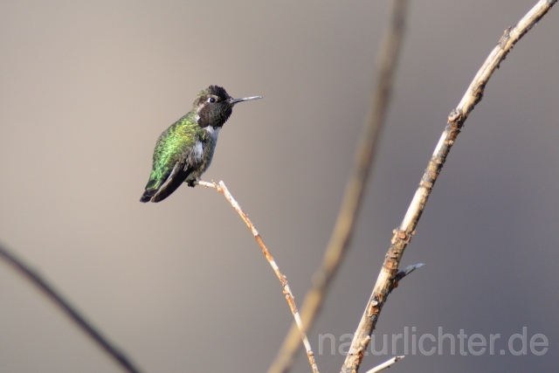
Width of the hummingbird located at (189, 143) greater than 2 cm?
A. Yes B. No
A

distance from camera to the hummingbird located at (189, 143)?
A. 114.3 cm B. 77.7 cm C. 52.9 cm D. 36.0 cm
C

